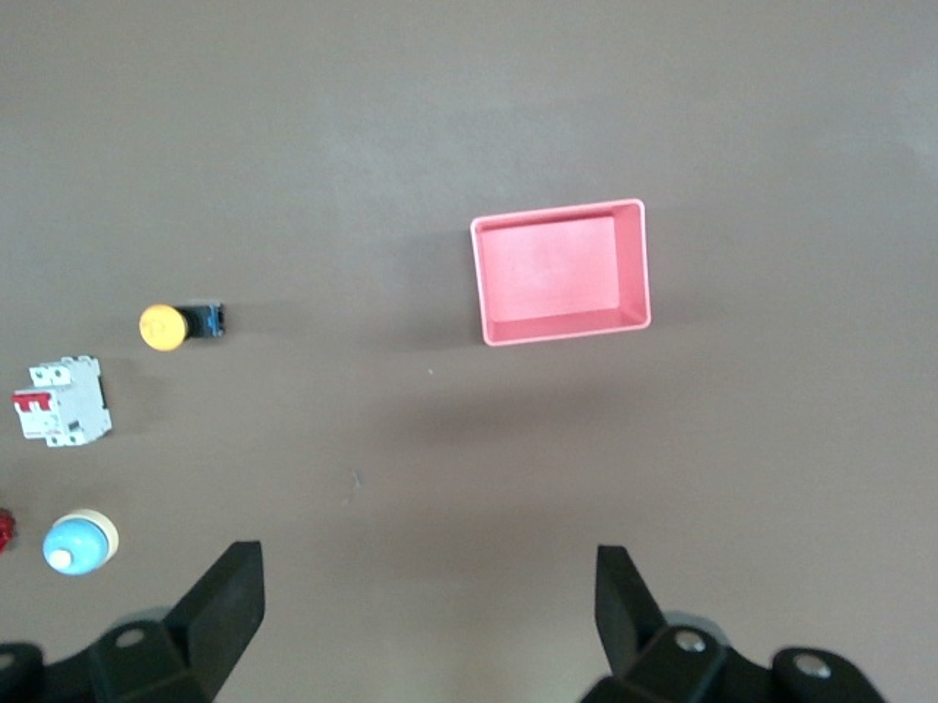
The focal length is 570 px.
Quick one: is the yellow button under 29 millimetres wide? True or false?
=> False.
What's the distance from my viewpoint to the pink bin? Report lengths in millimeters. Leave out the unit.
=> 541
